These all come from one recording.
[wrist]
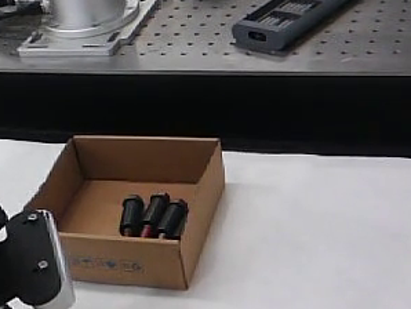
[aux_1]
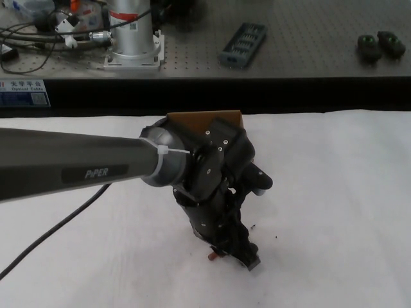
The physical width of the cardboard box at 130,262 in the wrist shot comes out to 15.2 centimeters.
